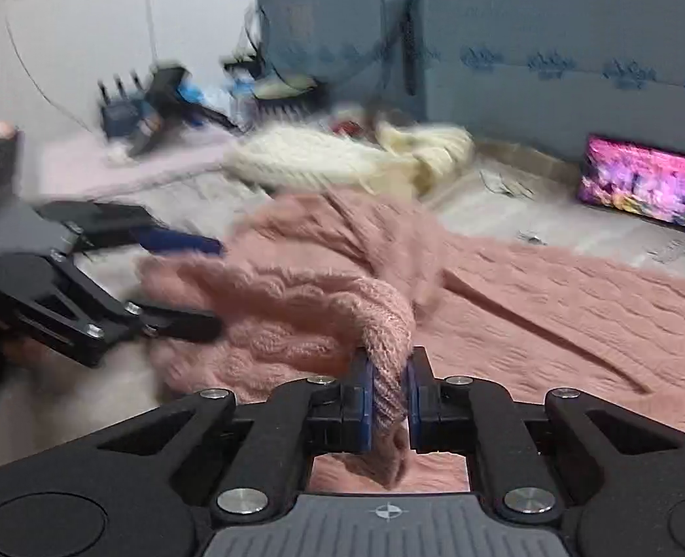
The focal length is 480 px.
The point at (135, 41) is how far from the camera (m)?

Around 1.87 metres.

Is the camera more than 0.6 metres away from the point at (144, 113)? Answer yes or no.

Yes.

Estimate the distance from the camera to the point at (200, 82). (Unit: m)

Around 2.12 metres.

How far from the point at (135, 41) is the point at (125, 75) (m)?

Around 0.16 metres.

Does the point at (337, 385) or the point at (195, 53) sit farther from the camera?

The point at (195, 53).

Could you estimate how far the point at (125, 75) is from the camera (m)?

Around 1.92 metres.

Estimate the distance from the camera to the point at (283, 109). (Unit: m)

Around 0.78 metres.

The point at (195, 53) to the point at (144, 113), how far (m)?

Around 1.36 metres.

